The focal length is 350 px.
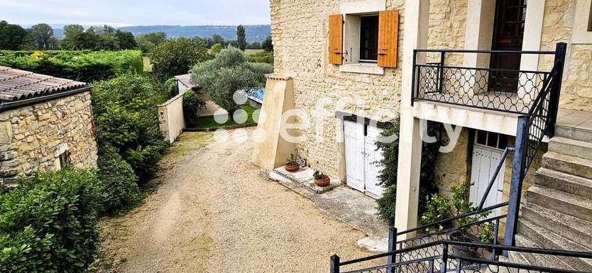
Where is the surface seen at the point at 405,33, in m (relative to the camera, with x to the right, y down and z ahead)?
(1.70, -1.59, 5.10)

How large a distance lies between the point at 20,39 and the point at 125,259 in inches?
2338

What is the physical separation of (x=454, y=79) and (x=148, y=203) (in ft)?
25.4

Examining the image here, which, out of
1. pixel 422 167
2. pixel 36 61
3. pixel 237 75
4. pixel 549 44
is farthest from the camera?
pixel 237 75

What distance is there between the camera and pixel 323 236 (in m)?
7.16

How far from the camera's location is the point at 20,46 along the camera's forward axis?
5080cm

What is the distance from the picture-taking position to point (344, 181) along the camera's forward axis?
31.5ft

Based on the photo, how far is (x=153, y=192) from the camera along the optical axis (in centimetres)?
995

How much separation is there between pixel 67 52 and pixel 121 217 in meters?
11.8

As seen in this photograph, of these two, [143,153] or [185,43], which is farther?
[185,43]

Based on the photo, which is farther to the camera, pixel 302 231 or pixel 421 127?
pixel 302 231

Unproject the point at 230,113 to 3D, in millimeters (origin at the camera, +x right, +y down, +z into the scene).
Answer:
(-3420, -1263, 19418)

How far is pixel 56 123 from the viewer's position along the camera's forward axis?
22.6ft

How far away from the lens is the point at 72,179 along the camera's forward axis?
5482 millimetres

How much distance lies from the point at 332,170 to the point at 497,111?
19.6 ft

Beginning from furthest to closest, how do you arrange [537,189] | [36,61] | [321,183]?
[36,61] → [321,183] → [537,189]

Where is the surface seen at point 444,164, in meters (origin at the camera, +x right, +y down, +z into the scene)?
(3.01, 0.56, 6.72)

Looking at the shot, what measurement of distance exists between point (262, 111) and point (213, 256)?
5.60 metres

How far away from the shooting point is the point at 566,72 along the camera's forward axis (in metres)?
4.60

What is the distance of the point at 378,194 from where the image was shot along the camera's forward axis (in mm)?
8655

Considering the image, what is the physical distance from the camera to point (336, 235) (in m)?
7.15

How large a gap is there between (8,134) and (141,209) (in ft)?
12.8

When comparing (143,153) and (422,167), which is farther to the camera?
(143,153)
